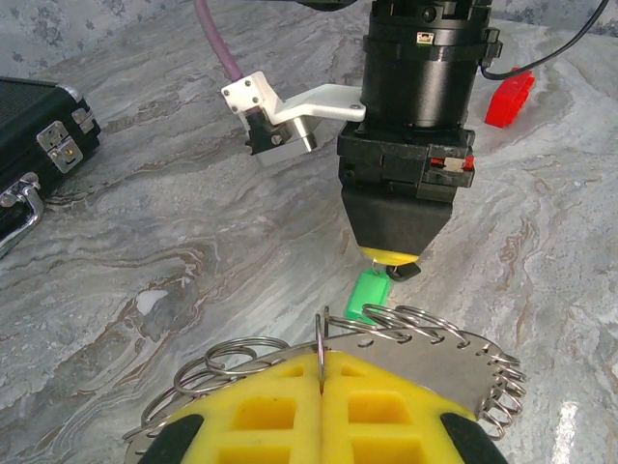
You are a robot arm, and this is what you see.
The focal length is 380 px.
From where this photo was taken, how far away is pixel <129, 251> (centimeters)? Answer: 29.7 cm
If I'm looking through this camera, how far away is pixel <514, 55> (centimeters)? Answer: 46.5 cm
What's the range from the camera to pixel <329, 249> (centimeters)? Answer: 28.8 cm
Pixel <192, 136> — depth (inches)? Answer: 15.4 in
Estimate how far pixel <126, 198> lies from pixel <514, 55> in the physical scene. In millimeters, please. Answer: 475 mm
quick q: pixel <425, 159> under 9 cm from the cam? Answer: no
